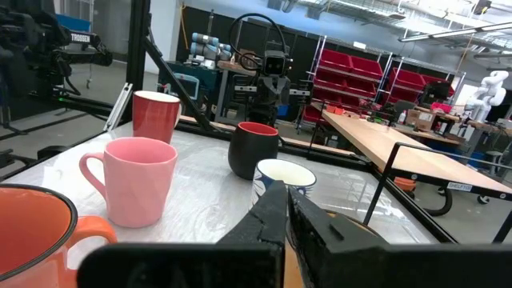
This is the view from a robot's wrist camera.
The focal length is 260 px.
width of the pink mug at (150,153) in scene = 116 mm
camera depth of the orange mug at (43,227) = 210 mm
